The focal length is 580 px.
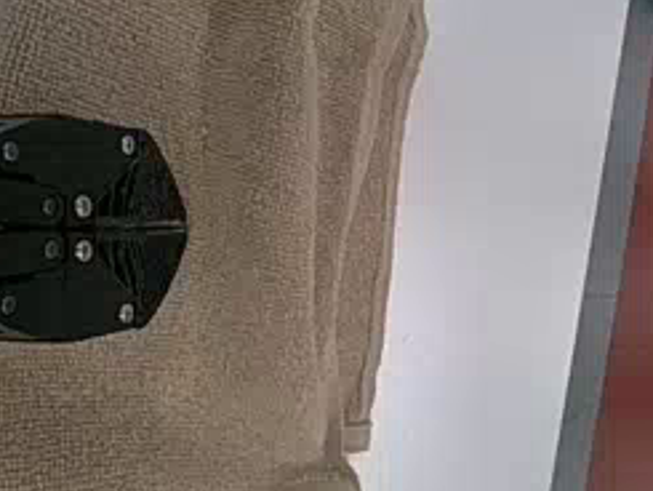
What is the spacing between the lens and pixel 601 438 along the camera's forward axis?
2.032 m

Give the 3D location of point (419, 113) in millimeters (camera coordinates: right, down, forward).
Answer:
(47, -66, 286)

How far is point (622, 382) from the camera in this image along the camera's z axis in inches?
81.31

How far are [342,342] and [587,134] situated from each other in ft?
0.726

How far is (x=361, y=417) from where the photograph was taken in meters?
0.292

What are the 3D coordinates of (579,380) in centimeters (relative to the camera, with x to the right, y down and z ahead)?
(85.3, 45.4, 188.7)

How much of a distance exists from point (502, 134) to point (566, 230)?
0.090m

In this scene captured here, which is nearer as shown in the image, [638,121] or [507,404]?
[507,404]

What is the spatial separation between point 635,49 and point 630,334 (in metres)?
1.017

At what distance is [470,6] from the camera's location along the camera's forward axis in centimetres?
29.4

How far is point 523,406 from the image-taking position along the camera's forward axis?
365mm

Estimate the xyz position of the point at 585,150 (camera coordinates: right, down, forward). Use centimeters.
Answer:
(17.2, -6.3, 36.8)

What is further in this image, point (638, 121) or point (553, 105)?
point (638, 121)

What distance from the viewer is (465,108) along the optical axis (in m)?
0.303

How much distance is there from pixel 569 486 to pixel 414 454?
194.2cm

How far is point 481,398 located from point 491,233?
9.9 cm

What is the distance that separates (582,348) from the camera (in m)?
1.867

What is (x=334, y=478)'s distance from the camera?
284 mm

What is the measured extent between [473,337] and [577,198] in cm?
12.3

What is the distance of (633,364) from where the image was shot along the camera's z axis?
6.864ft
